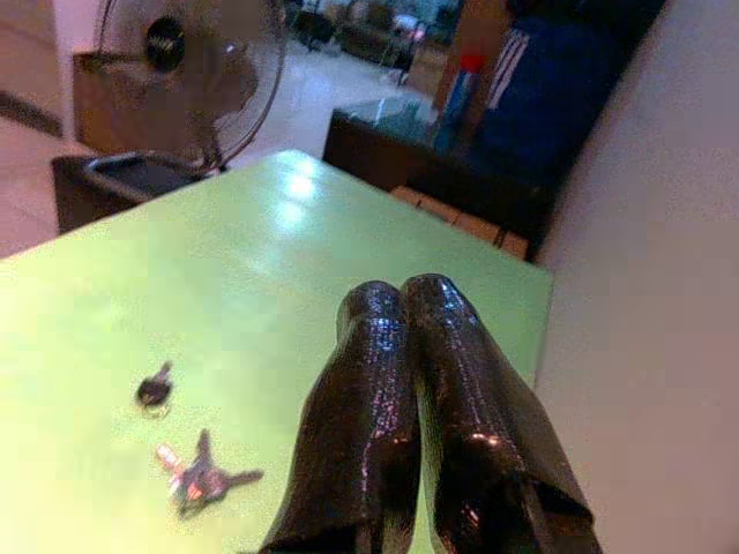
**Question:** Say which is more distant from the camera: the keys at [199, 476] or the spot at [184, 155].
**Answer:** The spot at [184, 155] is the more distant one.

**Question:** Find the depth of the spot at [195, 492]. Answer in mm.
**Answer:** It's 277 mm away.

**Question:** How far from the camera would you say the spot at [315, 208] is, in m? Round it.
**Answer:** It's about 0.61 m away.

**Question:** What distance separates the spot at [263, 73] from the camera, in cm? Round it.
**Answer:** It's about 83 cm away.

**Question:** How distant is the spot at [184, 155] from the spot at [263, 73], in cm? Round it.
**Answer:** Approximately 26 cm.

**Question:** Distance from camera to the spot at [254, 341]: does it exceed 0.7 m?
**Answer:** no

